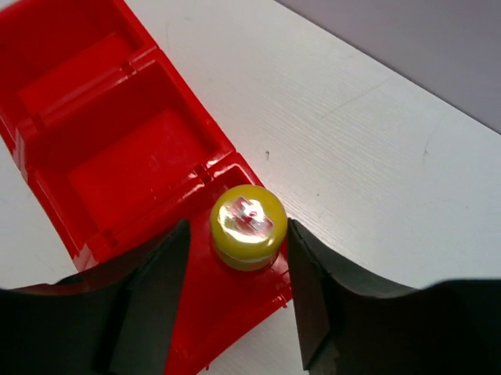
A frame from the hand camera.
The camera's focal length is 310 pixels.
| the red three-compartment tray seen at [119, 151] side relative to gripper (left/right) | left |
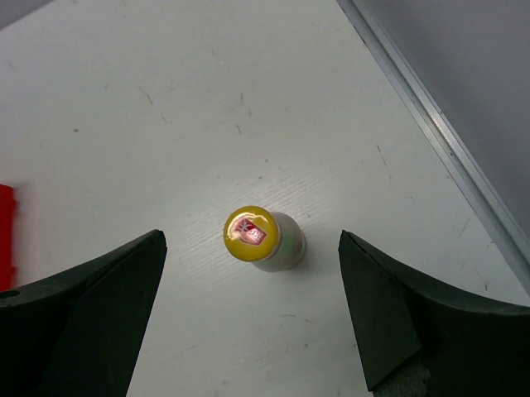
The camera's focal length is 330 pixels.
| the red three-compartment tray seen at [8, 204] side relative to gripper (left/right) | left |
